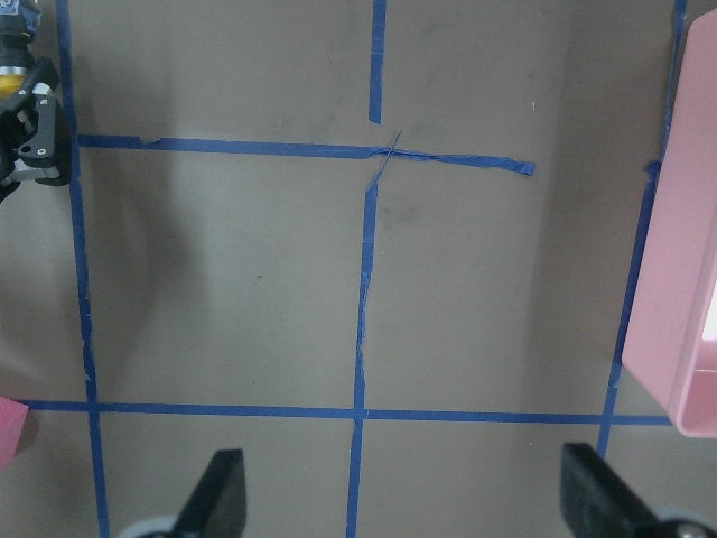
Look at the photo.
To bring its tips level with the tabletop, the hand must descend 29 cm.
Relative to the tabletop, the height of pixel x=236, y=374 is 0 cm.
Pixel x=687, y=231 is 6 cm above the tabletop.
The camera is 43 cm above the tabletop.
